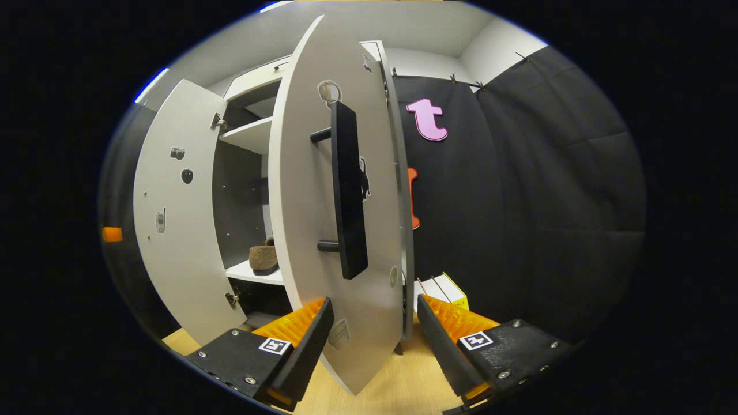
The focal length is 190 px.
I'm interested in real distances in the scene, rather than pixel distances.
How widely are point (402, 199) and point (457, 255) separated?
2.126ft

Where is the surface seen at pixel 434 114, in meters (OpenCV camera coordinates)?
(0.353, -0.608, 0.842)

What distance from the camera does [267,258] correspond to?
0.420m

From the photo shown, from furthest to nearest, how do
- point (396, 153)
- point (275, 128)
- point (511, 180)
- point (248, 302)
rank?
point (511, 180)
point (248, 302)
point (396, 153)
point (275, 128)

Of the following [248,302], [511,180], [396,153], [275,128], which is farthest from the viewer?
[511,180]

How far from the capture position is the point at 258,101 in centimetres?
48.4

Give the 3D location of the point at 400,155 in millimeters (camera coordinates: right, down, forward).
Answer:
(61, -127, 345)

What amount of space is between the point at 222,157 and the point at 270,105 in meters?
0.317

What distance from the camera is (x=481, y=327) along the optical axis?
0.076 meters

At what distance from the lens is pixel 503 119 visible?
75.2 centimetres

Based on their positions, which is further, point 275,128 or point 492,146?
point 492,146

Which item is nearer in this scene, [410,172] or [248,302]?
[248,302]

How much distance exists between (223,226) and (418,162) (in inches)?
33.76

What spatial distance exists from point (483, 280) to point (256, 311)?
105.0 cm

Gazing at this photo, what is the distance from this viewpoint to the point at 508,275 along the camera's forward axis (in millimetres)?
762

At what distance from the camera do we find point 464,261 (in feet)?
2.660

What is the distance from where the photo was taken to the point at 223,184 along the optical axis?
449mm

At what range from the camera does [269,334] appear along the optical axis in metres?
0.078

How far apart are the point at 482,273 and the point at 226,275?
43.64 inches

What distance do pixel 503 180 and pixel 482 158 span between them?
17.9cm

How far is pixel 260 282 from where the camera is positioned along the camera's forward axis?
38.9cm

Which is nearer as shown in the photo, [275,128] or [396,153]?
[275,128]

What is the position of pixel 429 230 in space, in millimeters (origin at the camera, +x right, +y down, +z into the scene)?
(276, 96, 830)
